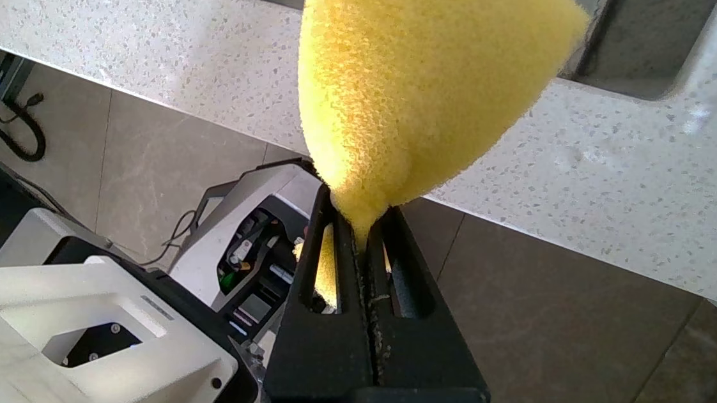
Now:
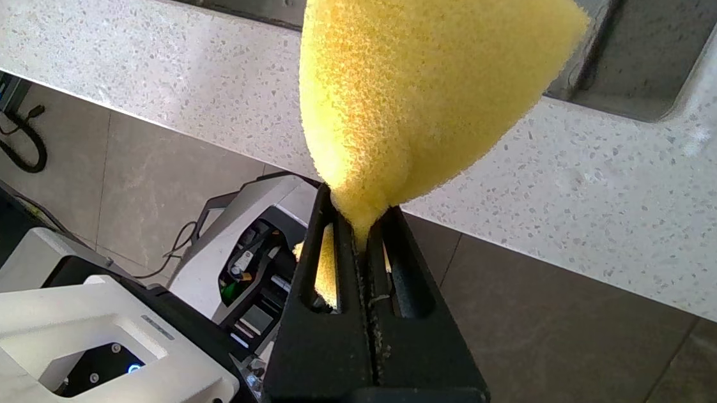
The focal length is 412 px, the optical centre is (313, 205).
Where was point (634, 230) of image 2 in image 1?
[632, 208]
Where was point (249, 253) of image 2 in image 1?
[248, 242]
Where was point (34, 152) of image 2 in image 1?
[32, 140]
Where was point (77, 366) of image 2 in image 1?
[77, 344]
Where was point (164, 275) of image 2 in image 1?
[163, 264]
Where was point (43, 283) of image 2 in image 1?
[44, 262]
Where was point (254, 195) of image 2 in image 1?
[253, 184]
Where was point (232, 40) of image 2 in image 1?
[234, 18]
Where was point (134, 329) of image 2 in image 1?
[133, 309]
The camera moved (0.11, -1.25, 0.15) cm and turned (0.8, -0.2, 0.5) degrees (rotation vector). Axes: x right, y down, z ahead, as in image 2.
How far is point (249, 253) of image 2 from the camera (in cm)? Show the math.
Same point in image 1: (248, 242)
Lens distortion: small
Without the rotation = (248, 242) rotated by (-0.8, 0.2, -0.5) degrees = (250, 248)
Shift in y = 248 - 253 = -5 px, too small to triangulate
Depth by eye ≈ 112.8 cm
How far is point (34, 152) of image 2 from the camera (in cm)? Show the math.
Same point in image 1: (32, 140)
Lens distortion: small
Without the rotation = (32, 140) rotated by (-0.8, 0.2, -0.5) degrees = (34, 148)
Shift in y = 148 - 152 = -4 px, too small to triangulate
Depth by eye ≈ 160.4 cm
